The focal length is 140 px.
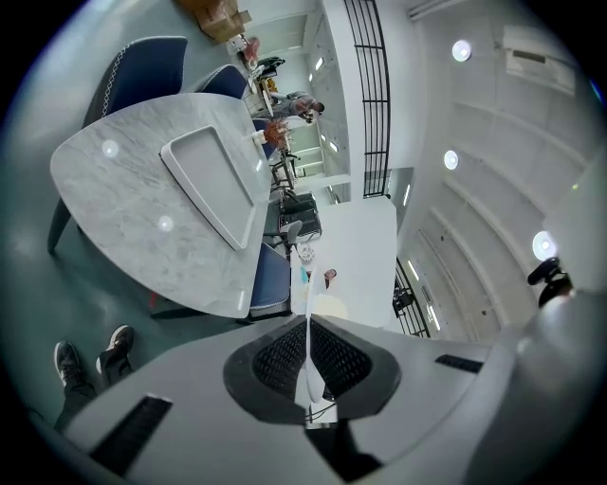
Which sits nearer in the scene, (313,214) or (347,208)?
(313,214)

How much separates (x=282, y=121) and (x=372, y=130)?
13.078 ft

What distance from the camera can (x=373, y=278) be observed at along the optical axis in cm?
292.6

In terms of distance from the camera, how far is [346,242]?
3.57m

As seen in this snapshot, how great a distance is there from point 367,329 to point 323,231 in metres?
3.85

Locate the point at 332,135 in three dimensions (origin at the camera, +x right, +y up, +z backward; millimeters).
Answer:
(946, 3676, -4208)

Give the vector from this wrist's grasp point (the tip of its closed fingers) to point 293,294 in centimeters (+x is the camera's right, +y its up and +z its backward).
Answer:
(-10.6, -39.8, -110.3)

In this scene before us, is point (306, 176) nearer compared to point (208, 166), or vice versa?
point (208, 166)

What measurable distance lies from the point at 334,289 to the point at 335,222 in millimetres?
1923

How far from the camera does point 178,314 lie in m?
0.48

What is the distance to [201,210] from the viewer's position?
13.08 inches

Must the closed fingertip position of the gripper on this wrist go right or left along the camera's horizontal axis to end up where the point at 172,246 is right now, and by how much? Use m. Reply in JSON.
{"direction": "left", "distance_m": 0.290}

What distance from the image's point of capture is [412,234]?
5.63m

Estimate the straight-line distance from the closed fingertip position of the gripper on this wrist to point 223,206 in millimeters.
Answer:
459

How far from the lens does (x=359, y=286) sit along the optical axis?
2886 mm

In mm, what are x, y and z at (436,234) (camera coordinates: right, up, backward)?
(4998, 318, -4307)

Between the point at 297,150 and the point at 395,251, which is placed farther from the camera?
the point at 297,150

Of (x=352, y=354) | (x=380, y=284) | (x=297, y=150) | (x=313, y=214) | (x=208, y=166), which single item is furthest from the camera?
(x=297, y=150)

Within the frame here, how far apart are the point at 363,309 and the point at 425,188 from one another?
15.803ft

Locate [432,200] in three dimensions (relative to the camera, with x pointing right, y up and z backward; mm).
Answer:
(4849, 1625, -4298)

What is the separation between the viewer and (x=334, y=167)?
4.98 m

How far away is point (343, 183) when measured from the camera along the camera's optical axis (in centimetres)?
426.9

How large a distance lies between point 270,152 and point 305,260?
256.0 cm

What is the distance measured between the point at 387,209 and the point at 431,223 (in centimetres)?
250.1

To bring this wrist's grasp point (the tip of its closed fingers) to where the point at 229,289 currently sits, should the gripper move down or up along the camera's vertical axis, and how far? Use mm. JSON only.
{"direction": "down", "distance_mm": 93}

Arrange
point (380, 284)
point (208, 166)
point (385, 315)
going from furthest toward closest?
point (380, 284) → point (385, 315) → point (208, 166)

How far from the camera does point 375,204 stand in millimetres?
4201
